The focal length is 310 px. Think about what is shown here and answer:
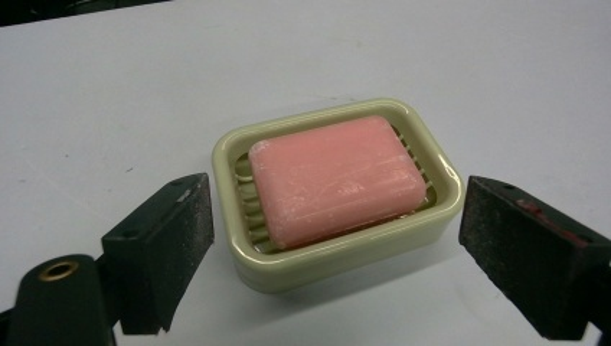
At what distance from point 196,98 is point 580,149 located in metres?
0.276

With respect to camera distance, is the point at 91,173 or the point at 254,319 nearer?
the point at 254,319

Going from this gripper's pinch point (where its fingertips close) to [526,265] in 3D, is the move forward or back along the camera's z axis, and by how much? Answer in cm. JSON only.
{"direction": "back", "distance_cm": 4.3}

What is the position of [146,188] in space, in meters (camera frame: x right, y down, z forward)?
(-0.097, 0.009, 0.189)

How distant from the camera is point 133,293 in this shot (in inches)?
2.52

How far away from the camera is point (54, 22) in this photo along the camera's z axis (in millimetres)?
275

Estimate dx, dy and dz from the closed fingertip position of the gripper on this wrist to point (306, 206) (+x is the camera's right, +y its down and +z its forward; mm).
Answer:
(-9, 7, 23)

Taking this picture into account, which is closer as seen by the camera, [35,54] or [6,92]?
[6,92]

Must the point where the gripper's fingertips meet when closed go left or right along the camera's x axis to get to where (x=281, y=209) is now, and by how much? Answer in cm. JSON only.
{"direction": "left", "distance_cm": 2.0}

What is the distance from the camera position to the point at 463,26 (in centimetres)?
29.3

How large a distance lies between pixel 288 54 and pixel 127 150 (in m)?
0.146

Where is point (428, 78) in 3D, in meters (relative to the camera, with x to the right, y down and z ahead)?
(0.099, -0.076, 0.252)

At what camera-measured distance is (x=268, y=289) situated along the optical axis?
152 millimetres

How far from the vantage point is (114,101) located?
0.744 ft

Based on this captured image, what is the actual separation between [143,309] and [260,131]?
123 mm

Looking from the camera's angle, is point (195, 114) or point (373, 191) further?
point (195, 114)

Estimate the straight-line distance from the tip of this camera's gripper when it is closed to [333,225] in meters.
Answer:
0.031

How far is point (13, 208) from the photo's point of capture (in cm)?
17.9

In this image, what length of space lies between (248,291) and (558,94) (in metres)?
0.276

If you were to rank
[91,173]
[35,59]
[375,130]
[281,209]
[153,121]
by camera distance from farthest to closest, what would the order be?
[35,59] → [153,121] → [91,173] → [375,130] → [281,209]

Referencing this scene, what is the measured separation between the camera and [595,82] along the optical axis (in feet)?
0.842

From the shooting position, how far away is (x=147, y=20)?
28.2 centimetres

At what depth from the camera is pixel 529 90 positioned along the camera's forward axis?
0.249m

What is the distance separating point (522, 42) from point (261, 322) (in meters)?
0.320

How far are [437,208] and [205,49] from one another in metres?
0.221

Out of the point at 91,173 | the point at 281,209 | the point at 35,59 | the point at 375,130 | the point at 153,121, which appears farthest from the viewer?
the point at 35,59

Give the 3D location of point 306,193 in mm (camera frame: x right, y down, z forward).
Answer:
(0, 9, 139)
